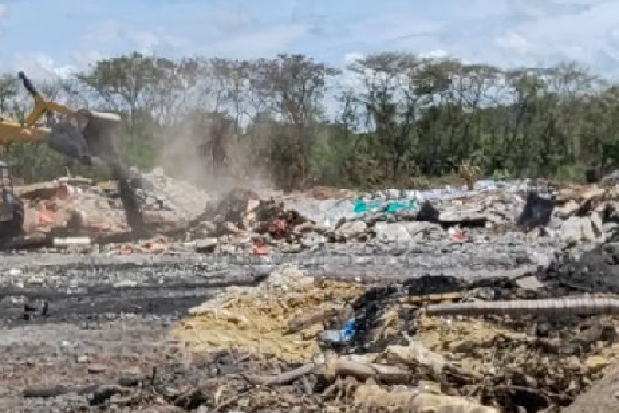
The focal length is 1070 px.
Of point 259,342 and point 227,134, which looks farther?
point 227,134

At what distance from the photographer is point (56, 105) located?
18.4 metres

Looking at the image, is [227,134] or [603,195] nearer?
[603,195]

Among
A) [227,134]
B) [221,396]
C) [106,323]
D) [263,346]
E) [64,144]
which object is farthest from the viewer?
[227,134]

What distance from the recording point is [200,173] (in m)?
27.0

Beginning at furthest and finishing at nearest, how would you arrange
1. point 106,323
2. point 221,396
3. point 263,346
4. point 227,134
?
point 227,134, point 106,323, point 263,346, point 221,396

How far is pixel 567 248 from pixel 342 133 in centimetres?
1666

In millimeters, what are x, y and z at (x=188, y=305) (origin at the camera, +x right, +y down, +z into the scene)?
(-1283, 1042, 11252)

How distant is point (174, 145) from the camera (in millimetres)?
27436

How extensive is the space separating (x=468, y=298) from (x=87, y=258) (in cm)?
916

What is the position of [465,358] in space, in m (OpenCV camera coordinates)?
(1.02, 1.00, 7.01)

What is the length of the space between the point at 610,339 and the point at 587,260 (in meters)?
2.72

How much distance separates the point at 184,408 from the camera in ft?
21.6

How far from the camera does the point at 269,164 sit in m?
29.9

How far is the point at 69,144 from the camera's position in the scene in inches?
723

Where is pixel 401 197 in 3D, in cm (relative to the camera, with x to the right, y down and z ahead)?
(197, -19, 2295)

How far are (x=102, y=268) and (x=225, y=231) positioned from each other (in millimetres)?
4034

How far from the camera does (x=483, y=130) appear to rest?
3336 cm

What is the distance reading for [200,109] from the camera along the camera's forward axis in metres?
28.2

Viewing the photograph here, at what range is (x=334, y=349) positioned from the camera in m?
8.38

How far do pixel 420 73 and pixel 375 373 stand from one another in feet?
85.4

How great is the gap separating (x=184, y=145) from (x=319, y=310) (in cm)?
1820

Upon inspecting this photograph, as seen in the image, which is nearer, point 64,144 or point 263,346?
point 263,346
